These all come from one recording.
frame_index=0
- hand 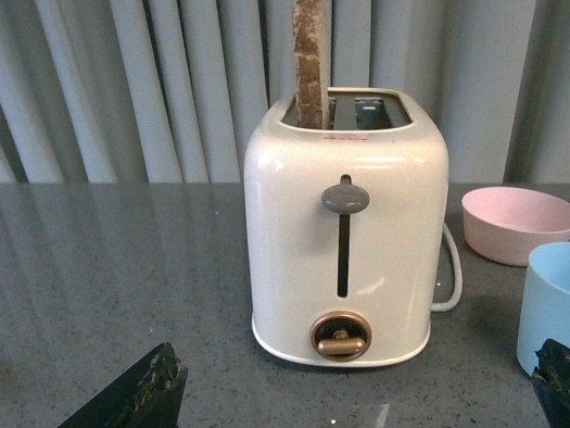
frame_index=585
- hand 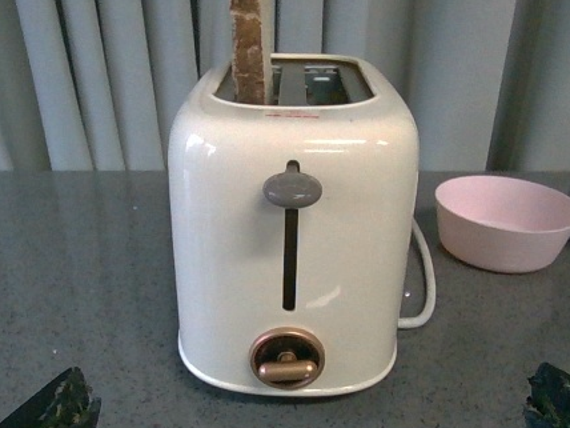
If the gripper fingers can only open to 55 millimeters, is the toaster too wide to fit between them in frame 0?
yes

